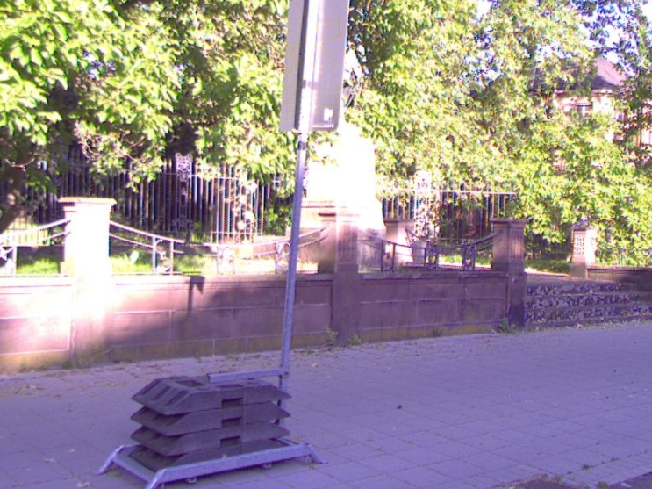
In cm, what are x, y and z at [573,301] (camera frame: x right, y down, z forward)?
(394, 88, 1365)

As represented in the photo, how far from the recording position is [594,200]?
1877cm

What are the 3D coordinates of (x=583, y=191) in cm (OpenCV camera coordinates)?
(568, -111, 1885)

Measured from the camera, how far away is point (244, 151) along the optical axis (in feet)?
26.7

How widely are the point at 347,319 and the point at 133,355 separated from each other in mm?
2570

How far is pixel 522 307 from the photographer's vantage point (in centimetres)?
1166

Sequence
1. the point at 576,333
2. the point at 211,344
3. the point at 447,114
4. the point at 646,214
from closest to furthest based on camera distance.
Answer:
the point at 211,344
the point at 576,333
the point at 646,214
the point at 447,114

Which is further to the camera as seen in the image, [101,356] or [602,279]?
[602,279]

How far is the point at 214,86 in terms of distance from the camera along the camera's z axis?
8.42 m

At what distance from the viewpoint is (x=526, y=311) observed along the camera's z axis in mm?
11756

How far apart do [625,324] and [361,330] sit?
15.5 feet

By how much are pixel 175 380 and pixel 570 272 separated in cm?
1112

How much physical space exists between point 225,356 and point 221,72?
2639mm

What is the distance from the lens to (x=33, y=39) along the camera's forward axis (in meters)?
6.07

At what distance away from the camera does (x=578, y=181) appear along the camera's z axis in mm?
19056

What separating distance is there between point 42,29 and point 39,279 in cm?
235

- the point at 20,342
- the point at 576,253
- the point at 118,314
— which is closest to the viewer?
the point at 20,342

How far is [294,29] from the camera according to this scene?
5.48 m

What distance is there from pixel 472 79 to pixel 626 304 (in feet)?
82.9

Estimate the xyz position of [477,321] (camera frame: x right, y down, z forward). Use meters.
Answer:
(1.99, 0.97, 11.29)

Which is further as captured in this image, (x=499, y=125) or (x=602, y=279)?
(x=499, y=125)

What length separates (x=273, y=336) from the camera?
30.5 ft

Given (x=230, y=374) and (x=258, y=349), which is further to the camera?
(x=258, y=349)
